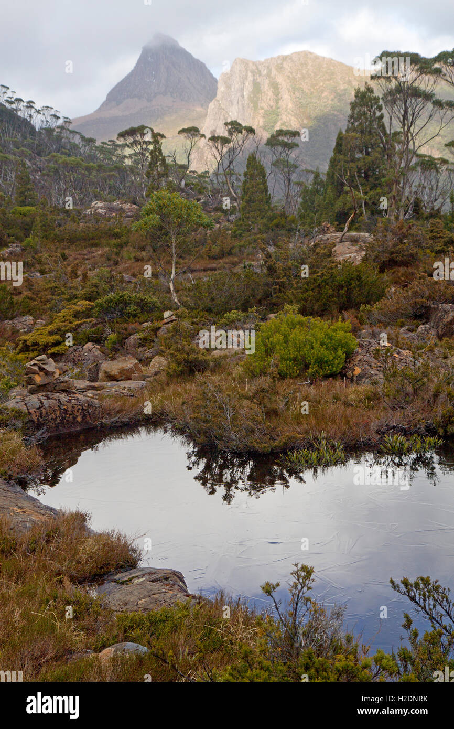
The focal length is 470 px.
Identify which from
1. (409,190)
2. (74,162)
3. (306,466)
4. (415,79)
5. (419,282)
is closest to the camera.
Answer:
(306,466)

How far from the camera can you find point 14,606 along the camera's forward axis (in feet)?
13.2

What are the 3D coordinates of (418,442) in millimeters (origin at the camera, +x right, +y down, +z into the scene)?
(3382, 1374, 8352)

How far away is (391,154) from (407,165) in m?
2.69

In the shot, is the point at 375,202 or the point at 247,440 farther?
the point at 375,202

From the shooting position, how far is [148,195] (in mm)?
45250

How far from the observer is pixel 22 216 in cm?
3803

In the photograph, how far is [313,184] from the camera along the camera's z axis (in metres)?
51.6

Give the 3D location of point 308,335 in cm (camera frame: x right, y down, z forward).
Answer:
(203, -72, 1178)

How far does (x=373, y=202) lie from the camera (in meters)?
35.8

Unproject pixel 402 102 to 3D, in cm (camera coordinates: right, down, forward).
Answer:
(1448, -2156, 3897)

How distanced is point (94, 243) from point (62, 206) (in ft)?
89.3

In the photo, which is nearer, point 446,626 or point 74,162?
point 446,626

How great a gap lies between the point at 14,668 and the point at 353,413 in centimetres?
735

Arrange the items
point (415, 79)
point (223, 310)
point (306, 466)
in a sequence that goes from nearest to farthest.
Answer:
point (306, 466)
point (223, 310)
point (415, 79)

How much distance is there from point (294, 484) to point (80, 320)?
1299 centimetres

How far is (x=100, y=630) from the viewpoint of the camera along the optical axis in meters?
3.93

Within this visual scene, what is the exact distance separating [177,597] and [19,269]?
24776 millimetres

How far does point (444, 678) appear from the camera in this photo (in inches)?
121

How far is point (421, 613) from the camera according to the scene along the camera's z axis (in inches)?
168

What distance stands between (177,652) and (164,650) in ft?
1.33

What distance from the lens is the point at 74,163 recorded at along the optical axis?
69875 millimetres

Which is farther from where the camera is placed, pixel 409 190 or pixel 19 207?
pixel 409 190
